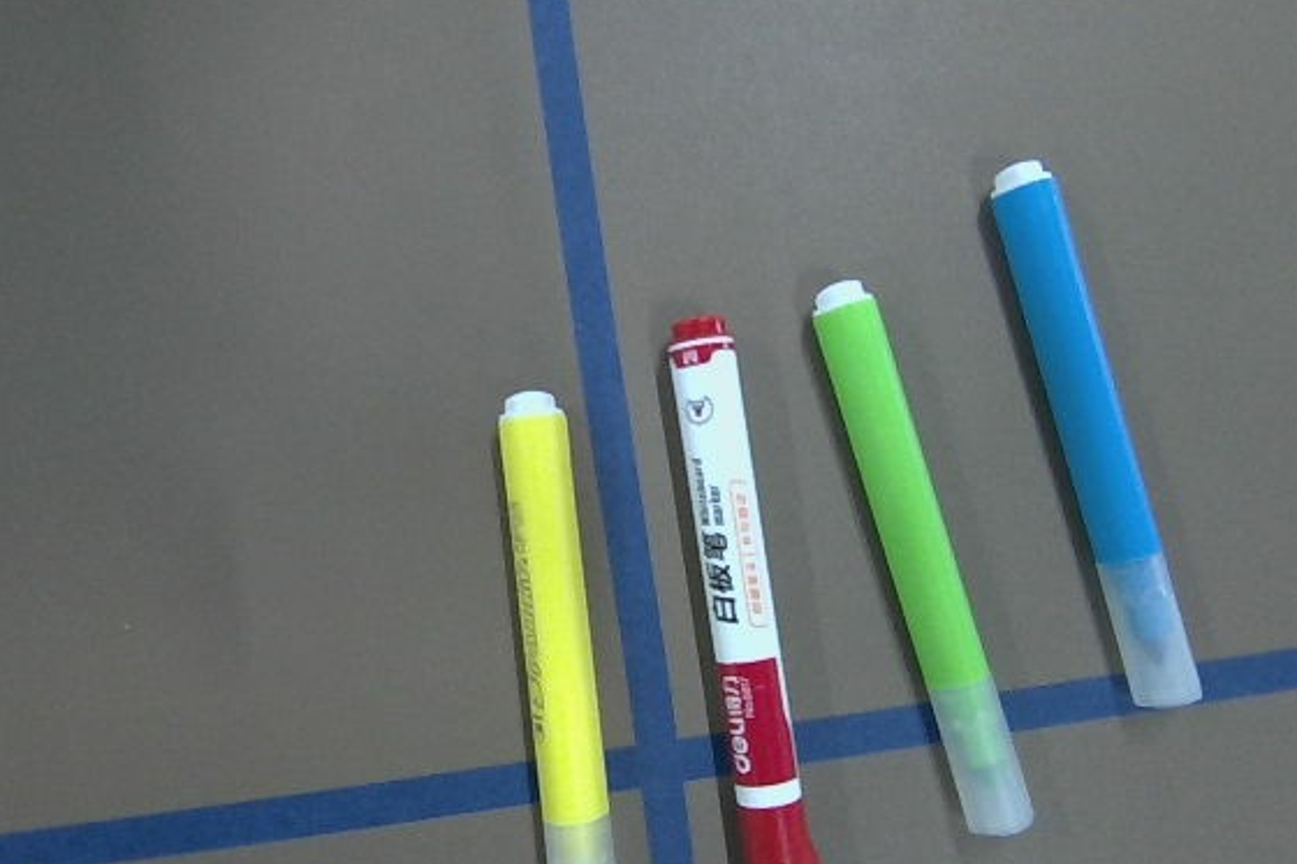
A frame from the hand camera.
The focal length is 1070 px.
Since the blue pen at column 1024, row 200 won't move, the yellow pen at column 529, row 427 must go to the right in the image to meet it.
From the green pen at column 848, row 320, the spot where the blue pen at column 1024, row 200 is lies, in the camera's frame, 4.3 centimeters to the right, 2.9 centimeters up and 0.5 centimeters forward.
